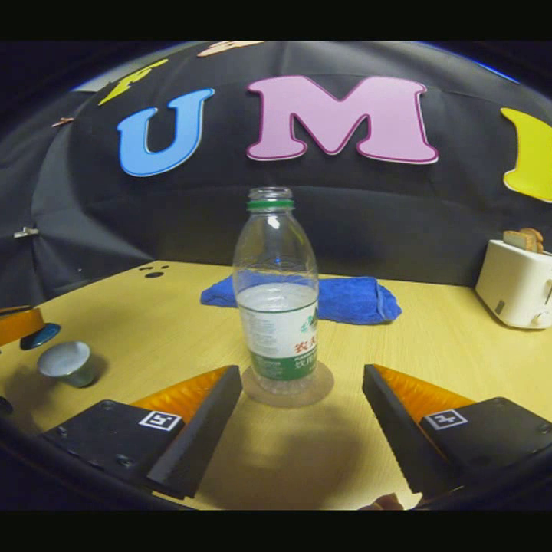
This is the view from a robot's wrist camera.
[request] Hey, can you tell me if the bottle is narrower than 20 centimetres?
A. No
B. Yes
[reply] B
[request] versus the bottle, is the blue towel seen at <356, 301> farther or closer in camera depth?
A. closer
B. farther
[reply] B
